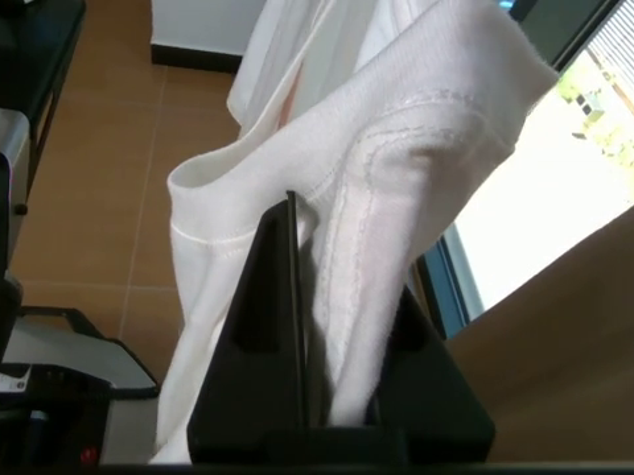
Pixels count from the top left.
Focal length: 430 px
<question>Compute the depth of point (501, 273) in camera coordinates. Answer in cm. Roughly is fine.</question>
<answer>144 centimetres.</answer>
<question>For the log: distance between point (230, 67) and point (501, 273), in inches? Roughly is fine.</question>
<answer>51 inches.</answer>
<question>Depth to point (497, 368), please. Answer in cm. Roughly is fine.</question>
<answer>93 centimetres.</answer>
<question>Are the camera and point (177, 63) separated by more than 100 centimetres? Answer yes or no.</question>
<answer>Yes.</answer>
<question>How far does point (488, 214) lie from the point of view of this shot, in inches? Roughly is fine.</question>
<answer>60 inches.</answer>
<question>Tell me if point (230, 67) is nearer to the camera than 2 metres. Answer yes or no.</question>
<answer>Yes.</answer>
